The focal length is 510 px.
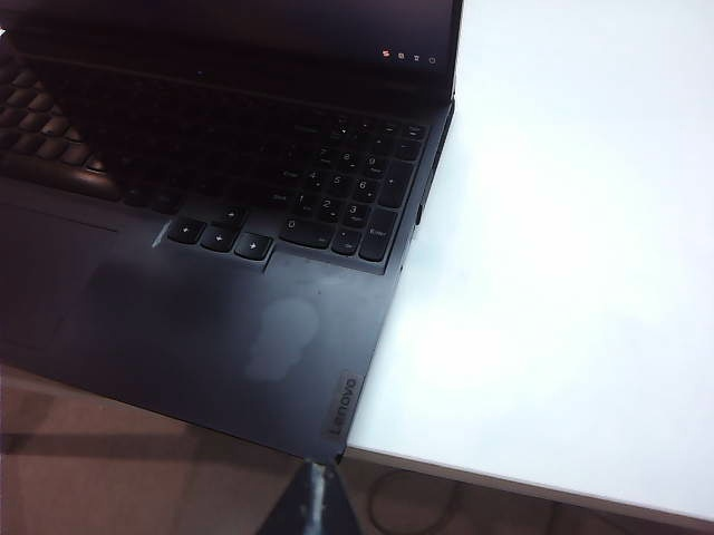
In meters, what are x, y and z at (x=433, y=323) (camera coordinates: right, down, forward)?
(0.038, 0.031, 0.273)

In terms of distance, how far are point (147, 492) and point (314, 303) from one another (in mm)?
861

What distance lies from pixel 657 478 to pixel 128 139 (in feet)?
1.150

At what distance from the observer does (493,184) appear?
1.054ft

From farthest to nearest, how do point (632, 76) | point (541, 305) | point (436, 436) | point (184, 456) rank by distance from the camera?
point (184, 456) > point (632, 76) > point (541, 305) > point (436, 436)

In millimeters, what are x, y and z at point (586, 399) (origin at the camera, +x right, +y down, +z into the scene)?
(109, 65, 249)

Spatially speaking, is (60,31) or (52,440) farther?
(52,440)

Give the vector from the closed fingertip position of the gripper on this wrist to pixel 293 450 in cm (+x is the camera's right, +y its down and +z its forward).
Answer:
(-2.2, 4.4, 12.8)

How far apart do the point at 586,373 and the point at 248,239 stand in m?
0.192

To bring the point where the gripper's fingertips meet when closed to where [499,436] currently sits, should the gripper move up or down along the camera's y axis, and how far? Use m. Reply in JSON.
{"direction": "down", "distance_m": 0.044}

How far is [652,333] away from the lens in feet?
0.866

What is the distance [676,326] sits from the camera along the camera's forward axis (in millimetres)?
266

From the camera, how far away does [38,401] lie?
103.5 cm

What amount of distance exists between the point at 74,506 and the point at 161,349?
891mm

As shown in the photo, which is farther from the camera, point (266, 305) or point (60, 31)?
point (60, 31)

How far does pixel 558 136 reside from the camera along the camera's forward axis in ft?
1.113

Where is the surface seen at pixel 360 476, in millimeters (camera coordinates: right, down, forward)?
(-4, 382, 923)

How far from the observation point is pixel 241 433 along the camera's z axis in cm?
22.9

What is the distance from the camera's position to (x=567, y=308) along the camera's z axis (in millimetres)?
274

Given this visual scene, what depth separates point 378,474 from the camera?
92.3 cm

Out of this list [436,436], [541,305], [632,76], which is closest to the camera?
[436,436]

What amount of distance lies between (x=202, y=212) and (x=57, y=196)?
0.093 metres

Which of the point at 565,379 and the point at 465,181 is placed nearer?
the point at 565,379

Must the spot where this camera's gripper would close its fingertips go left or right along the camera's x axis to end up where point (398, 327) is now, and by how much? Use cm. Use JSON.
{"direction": "right", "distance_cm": 2.8}

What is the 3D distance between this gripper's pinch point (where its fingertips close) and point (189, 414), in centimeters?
15.9

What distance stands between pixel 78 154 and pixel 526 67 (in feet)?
1.037

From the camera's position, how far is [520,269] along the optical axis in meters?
0.288
